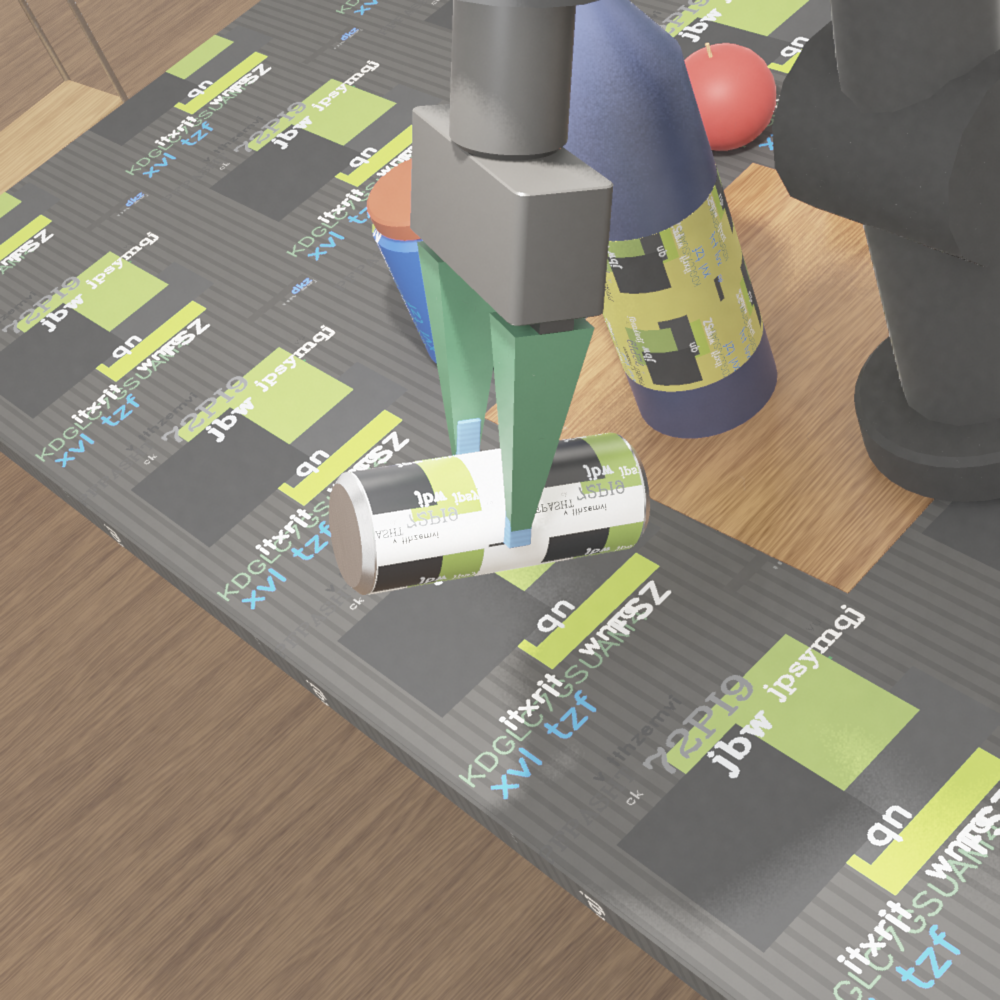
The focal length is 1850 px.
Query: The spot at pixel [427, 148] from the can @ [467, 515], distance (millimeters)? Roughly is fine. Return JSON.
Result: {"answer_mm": 153}
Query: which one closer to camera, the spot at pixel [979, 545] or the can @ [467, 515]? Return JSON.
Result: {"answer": "can @ [467, 515]"}
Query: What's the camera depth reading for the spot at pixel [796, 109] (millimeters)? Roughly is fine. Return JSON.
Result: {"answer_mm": 908}
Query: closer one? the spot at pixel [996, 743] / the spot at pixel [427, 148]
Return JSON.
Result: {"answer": "spot at pixel [427, 148]"}
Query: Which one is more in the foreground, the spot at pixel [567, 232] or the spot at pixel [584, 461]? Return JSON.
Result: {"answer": "spot at pixel [567, 232]"}
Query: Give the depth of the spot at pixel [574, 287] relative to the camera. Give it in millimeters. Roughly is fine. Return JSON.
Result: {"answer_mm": 707}
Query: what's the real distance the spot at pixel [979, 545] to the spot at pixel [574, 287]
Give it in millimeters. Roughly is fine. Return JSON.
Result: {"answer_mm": 375}
